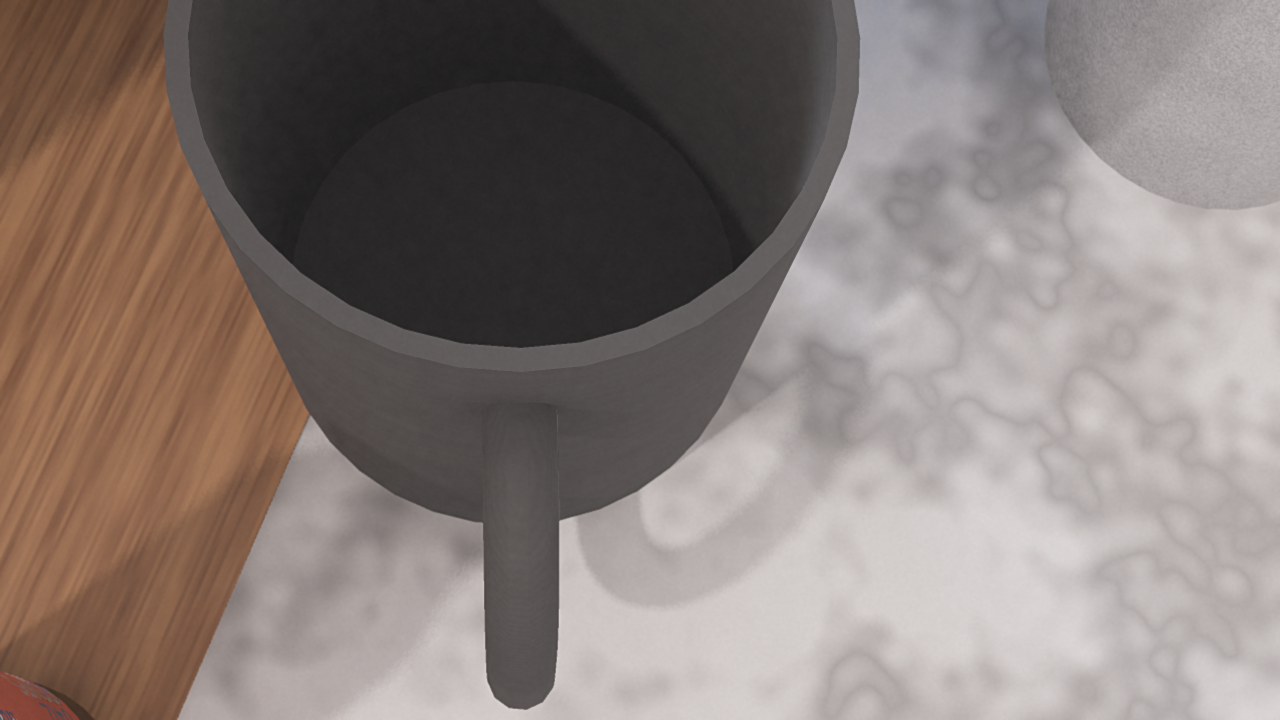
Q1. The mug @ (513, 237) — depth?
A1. approx. 12.8 inches

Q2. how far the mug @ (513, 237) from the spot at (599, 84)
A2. approx. 1.3 inches

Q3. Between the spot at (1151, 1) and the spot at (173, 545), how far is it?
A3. approx. 7.7 inches

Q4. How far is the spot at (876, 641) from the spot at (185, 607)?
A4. approx. 4.9 inches

